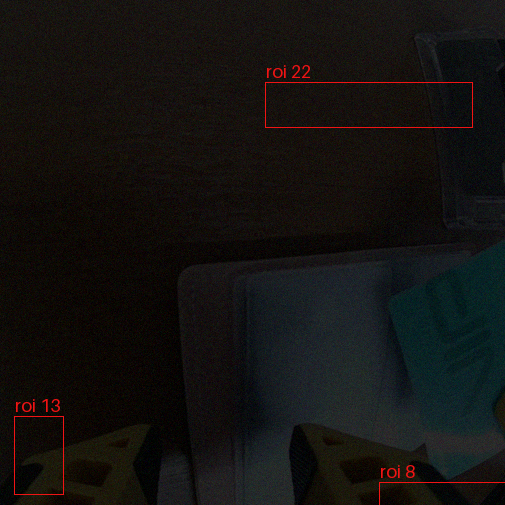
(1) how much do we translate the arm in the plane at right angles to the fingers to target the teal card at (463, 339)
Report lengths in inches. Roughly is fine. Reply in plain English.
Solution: Move the gripper 3 in to the right and 1 in up.
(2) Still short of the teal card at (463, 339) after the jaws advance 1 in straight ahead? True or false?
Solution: false
